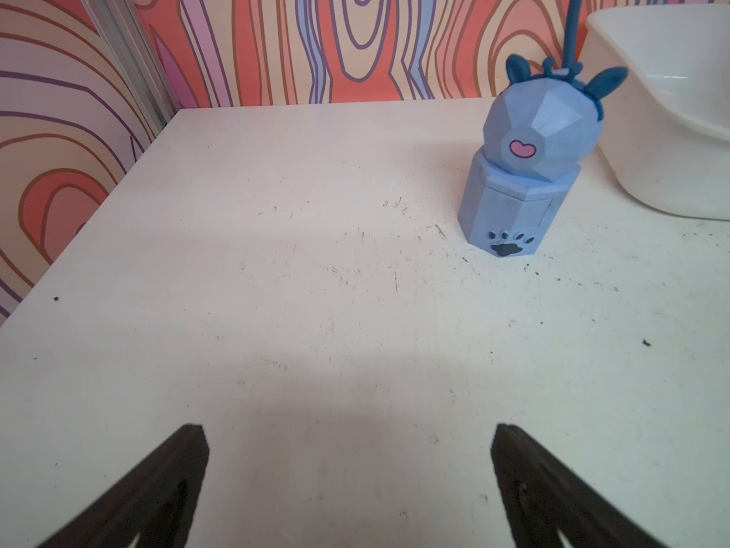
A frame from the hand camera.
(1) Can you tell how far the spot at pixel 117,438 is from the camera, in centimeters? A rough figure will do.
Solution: 16
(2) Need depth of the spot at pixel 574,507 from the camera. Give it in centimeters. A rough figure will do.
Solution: 7
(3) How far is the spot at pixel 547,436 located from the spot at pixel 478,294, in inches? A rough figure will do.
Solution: 3
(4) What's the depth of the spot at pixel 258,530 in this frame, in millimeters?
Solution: 135
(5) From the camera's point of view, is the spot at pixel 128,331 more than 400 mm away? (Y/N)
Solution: N
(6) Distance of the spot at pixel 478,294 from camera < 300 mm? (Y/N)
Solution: Y
